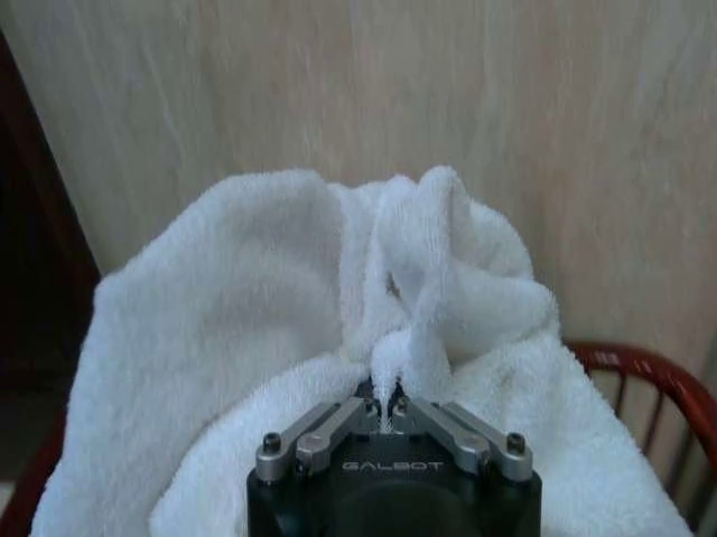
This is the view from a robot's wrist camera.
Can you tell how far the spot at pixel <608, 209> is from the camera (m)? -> 0.246 metres
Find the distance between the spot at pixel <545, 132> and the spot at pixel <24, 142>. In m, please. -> 0.367 metres
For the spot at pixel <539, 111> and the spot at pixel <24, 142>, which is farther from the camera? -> the spot at pixel <24, 142>
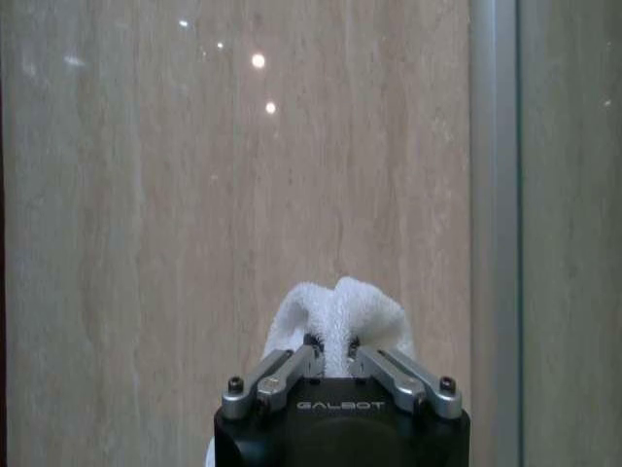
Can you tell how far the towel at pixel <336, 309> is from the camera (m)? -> 0.182 metres
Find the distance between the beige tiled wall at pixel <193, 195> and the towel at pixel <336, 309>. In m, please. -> 0.214 metres
